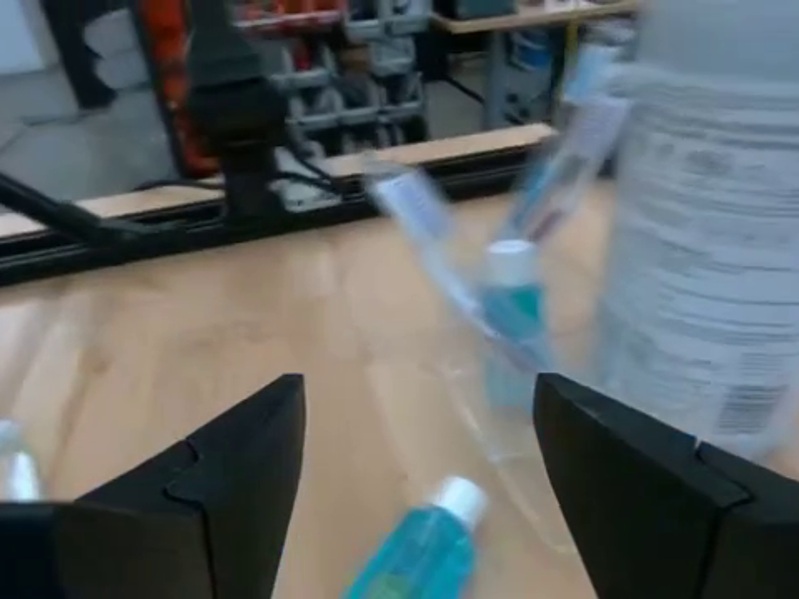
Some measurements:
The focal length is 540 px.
Q: Which way is the small teal bottle at (421,564), left or right of the gripper jaws?
1. left
2. right
A: 2
Q: Which way is the white cap at (458,496), left or right of the gripper jaws?
1. right
2. left
A: 1
Q: How much higher or lower than the tool line is the small teal bottle at (421,564), as seen by the wrist camera?
1. 12.5 cm down
2. 12.5 cm up
A: 1
Q: After going 20 cm forward, am I still short of the white cap at (458,496)?
1. Yes
2. No
A: 2
